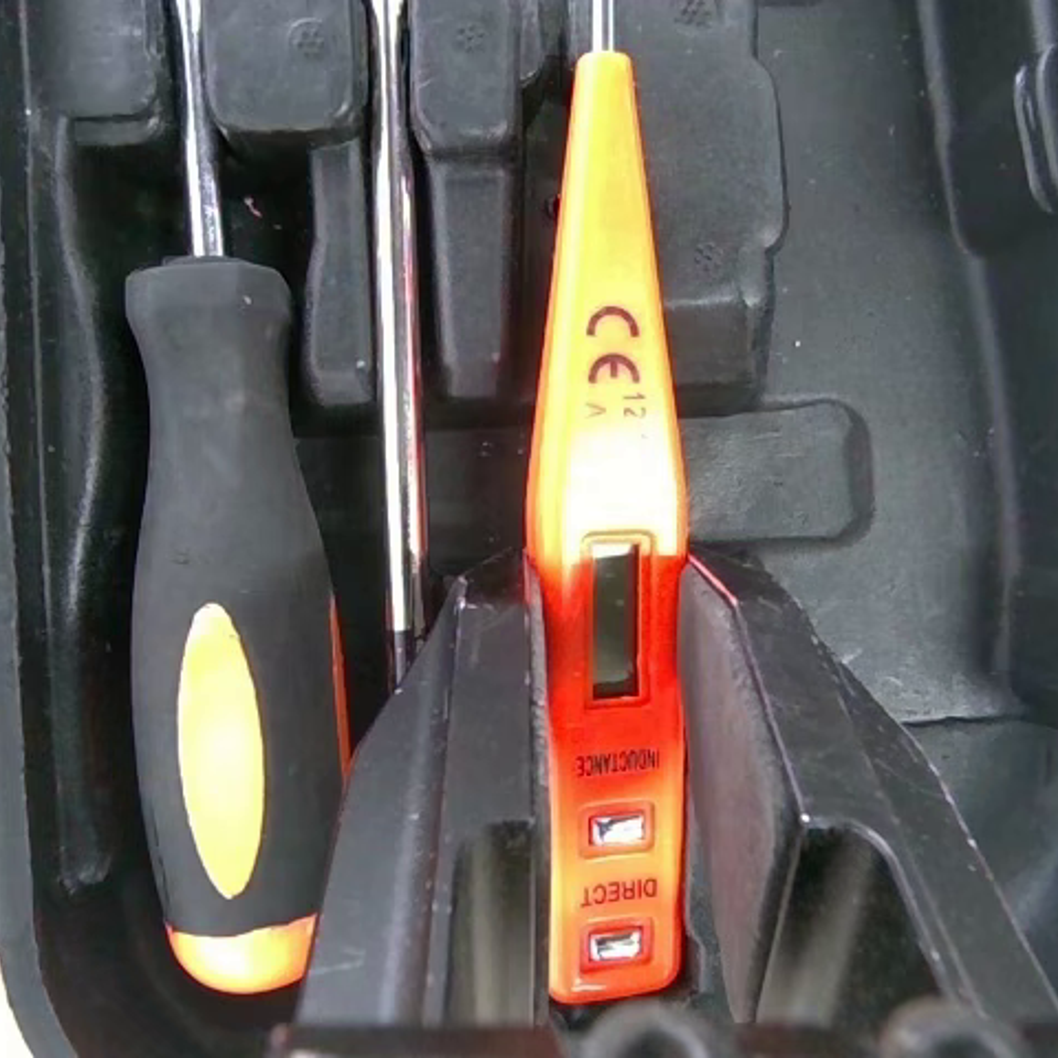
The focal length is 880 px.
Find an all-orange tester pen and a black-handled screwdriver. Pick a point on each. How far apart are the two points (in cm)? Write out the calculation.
All-orange tester pen: at (596, 508), depth ≈ 8.9 cm
Black-handled screwdriver: at (239, 730), depth ≈ 9.2 cm
Gap across the image ≈ 4.4 cm
Depth gap = 9.2 - 8.9 = 0.3 cm
Straight-line distance = sqrt(gap across the image^2 + depth gap^2) = sqrt(4.4^2 + 0.3^2) = 4.4 cm
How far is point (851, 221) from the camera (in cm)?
11.6
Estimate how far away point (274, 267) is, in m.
0.107
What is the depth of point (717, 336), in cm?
10.0
